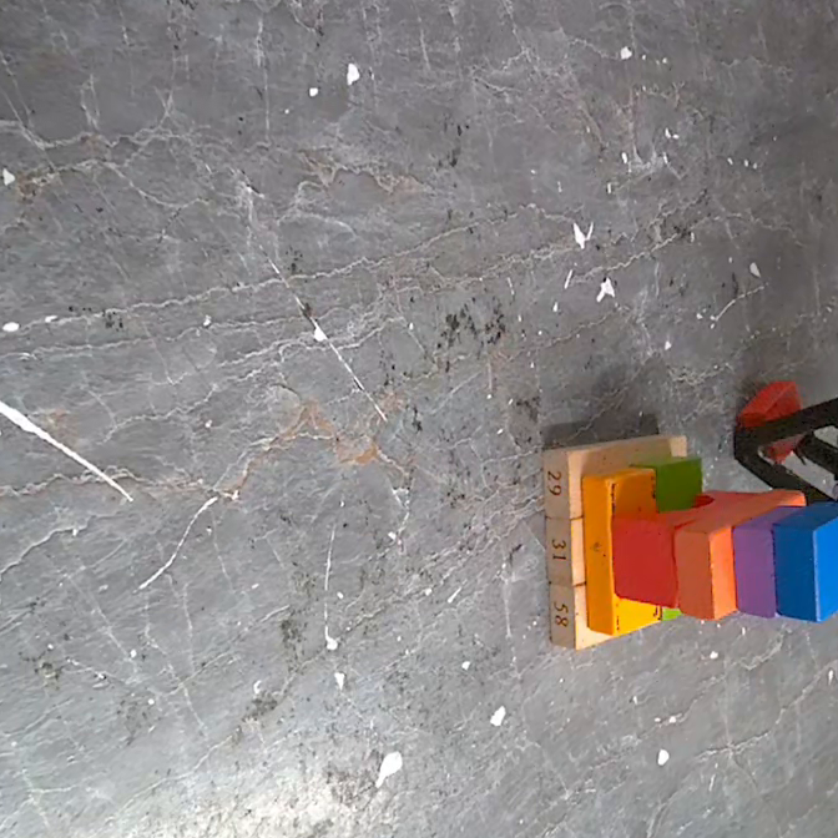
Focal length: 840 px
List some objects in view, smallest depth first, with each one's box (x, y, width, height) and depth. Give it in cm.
1. orange wooden block: [661, 490, 143, 130], 28.2 cm
2. yellow wooden block: [581, 466, 81, 169], 32.1 cm
3. yellow wooden block: [542, 434, 146, 85], 32.2 cm
4. yellow wooden block: [545, 516, 41, 70], 32.8 cm
5. yellow wooden block: [549, 579, 62, 71], 33.4 cm
6. green wooden block: [638, 456, 64, 58], 33.9 cm

